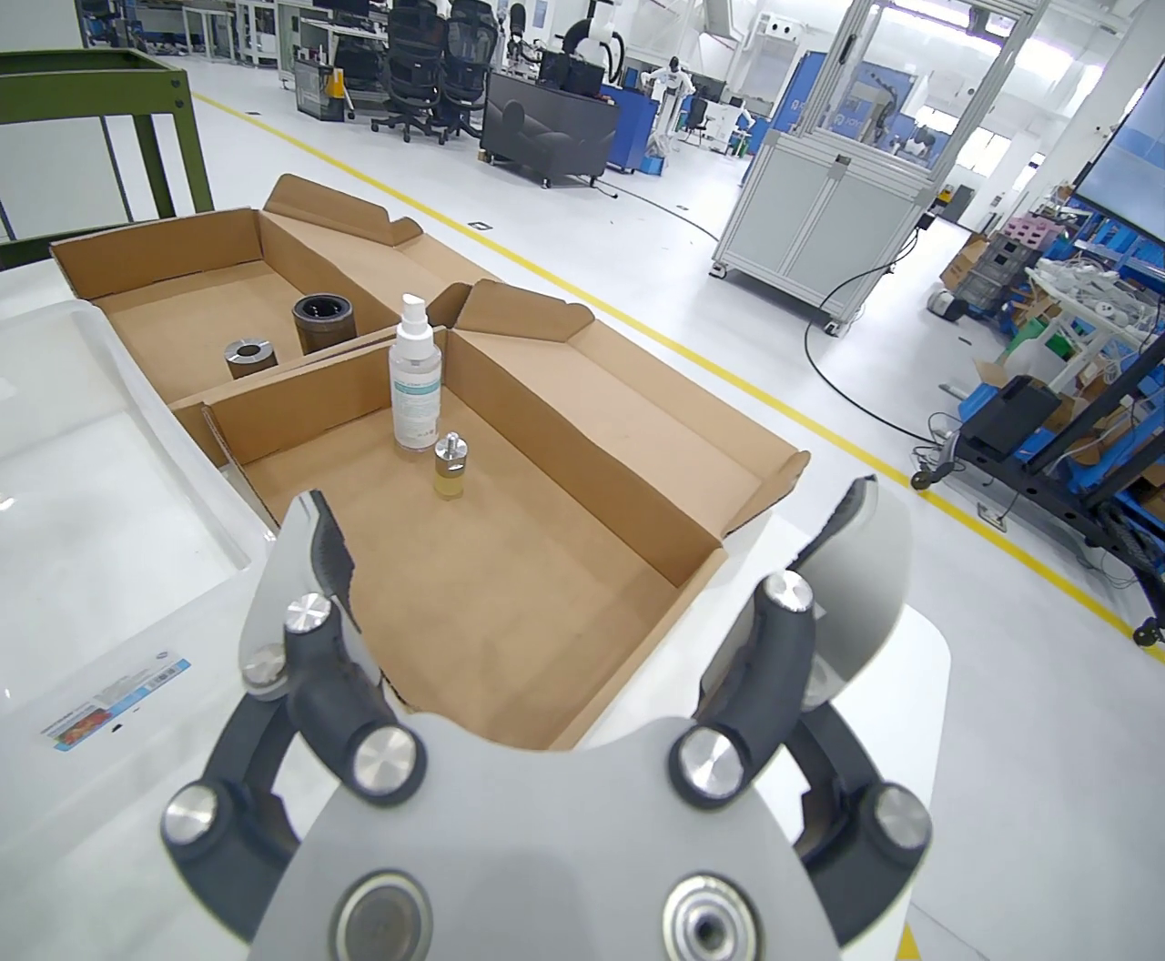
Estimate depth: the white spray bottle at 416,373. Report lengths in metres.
0.332 metres
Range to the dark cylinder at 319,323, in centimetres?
38.0 centimetres
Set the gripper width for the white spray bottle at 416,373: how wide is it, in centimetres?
3.9 centimetres
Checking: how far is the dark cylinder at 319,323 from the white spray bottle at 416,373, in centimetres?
12.7 centimetres
